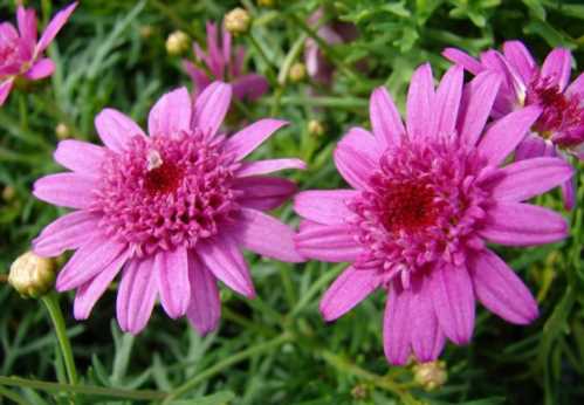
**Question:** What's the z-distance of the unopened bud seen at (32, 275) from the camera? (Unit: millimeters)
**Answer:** approximately 197 mm

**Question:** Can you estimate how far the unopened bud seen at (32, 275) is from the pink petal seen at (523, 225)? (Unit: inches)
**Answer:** approximately 3.5 in

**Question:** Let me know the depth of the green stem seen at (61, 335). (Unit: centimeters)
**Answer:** approximately 19.6 cm

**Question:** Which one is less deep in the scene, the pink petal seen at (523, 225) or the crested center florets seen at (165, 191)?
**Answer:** the pink petal

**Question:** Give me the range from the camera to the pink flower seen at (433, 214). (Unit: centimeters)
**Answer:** approximately 18.3 cm

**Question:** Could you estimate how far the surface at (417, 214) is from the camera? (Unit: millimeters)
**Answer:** approximately 185 mm

